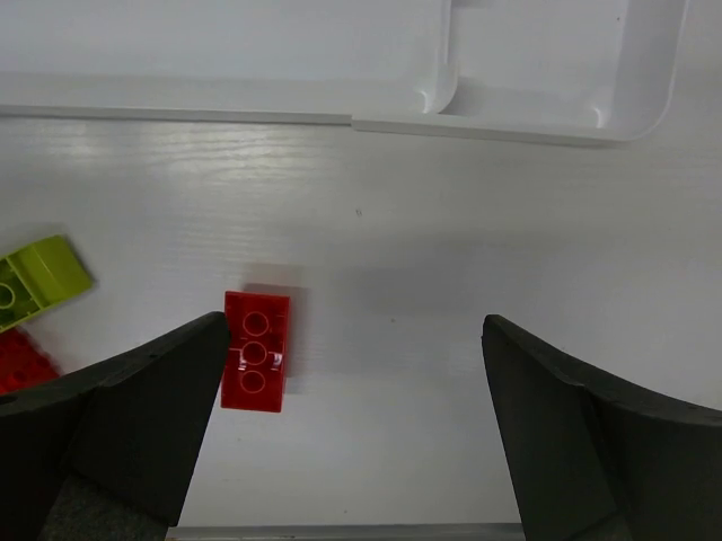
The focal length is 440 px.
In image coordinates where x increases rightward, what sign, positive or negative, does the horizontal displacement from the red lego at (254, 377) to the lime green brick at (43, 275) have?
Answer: negative
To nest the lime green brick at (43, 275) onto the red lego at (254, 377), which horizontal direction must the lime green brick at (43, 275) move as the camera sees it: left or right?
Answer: right
